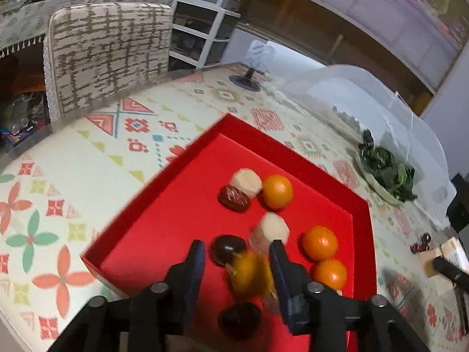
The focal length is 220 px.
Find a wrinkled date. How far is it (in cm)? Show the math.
Position in the image: (230, 196)
Opposite edges: (219, 191), (248, 206)
Apparent span = √((248 - 219)² + (206 - 191)²) = 33 px
Physical span ≈ 3.1 cm
Depth = focal length · physical span / apparent span = 220 · 3.1 / 33 = 20.7 cm
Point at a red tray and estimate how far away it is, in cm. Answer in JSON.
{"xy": [177, 209], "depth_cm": 18.5}
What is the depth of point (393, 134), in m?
0.533
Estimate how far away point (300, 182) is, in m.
0.284
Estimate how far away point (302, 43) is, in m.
1.249
